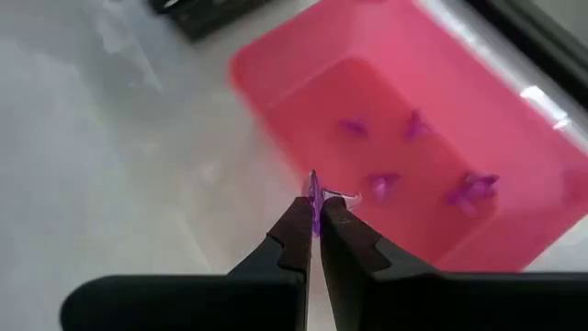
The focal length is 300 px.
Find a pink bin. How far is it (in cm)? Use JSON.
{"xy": [360, 62], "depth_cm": 24.6}
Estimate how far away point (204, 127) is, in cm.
23.8
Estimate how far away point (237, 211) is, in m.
0.216
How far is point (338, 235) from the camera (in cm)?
7.8
